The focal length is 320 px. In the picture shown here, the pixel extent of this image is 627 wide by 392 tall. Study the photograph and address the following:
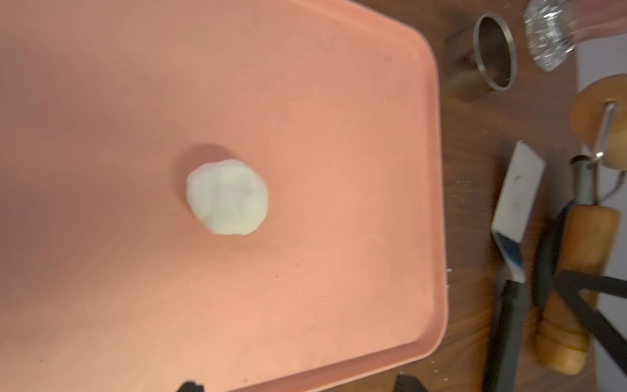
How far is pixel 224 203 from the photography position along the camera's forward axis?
0.182m

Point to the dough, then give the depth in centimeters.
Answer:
[227, 197], 18.2 centimeters

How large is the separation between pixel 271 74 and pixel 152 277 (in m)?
0.150

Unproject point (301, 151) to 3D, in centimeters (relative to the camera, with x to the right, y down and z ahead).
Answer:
(-1.0, -3.0, 23.9)

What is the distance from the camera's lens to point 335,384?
228mm

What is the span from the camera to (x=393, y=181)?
29.3 centimetres

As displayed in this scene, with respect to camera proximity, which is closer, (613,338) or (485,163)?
(613,338)

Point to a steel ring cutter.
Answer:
(486, 56)

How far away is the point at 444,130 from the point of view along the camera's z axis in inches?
13.47

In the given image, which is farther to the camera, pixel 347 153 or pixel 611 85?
pixel 611 85

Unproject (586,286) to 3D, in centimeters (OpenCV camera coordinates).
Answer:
(18.9, 5.9, 24.3)

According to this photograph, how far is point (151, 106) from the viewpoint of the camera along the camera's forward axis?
18.0cm

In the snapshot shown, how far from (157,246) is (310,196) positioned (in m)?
0.111

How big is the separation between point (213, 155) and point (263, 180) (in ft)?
0.125

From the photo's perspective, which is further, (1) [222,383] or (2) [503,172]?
(2) [503,172]

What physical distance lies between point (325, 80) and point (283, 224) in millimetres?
113

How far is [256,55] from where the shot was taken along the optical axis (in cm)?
22.3

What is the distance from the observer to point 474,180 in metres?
0.366

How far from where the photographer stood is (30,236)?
14.4 centimetres
